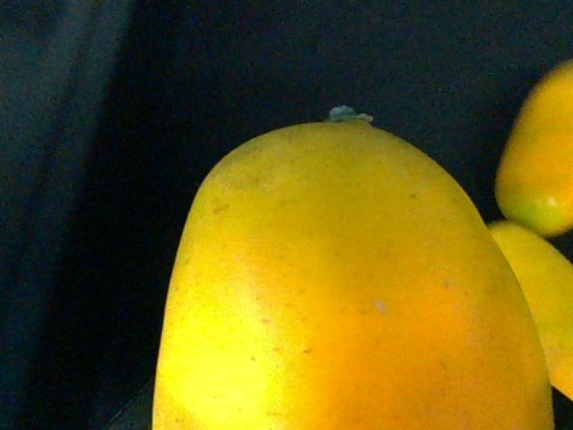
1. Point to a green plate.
not in the image
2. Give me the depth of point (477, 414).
64 millimetres
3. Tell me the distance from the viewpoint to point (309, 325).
64 millimetres
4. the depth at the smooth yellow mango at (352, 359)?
63 millimetres
